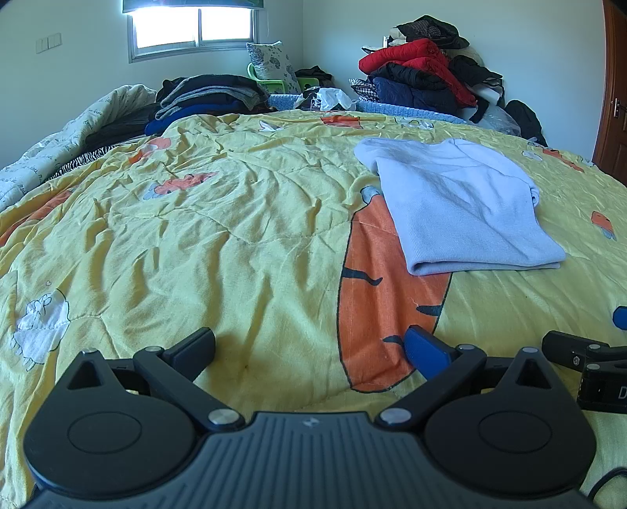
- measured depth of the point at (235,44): 6.1 ft.
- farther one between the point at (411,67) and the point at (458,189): The point at (411,67).
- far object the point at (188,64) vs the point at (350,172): The point at (188,64).
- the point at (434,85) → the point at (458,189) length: 4.7 ft.
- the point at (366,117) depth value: 2.0 ft.
